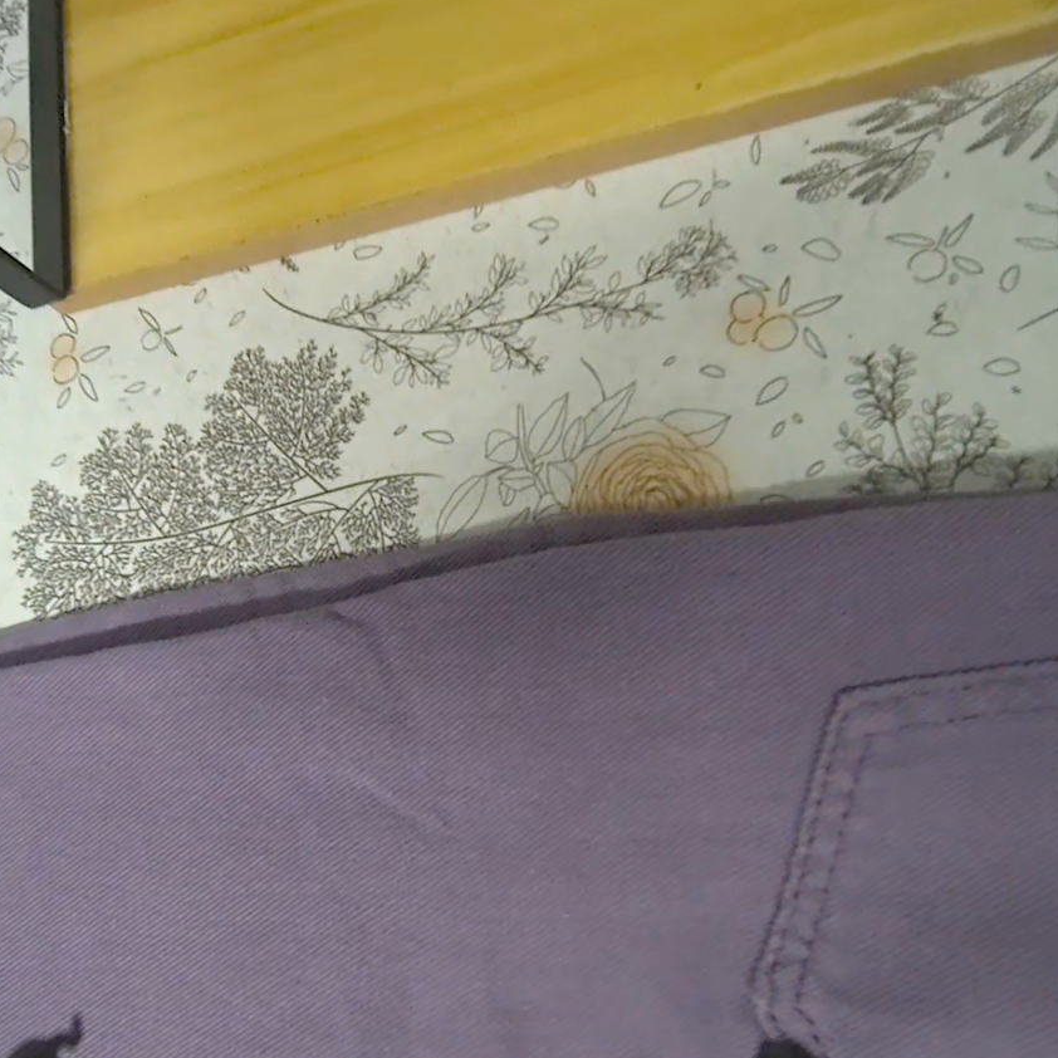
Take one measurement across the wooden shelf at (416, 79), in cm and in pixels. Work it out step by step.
Actual size ≈ 24.8 cm
Opposite edges: (69, 79), (921, 79)
Apparent size = 921 - 69 = 852 px
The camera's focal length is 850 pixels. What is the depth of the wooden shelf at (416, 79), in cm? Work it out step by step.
Depth = focal length · actual size / apparent size = 850 · 24.8 / 852 = 24.7 cm
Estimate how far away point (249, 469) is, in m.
0.247
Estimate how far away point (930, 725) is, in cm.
18.9
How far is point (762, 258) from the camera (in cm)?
21.6
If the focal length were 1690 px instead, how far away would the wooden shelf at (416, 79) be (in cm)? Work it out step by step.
Depth = focal length · actual size / apparent size = 1690 · 24.8 / 852 = 49.2 cm
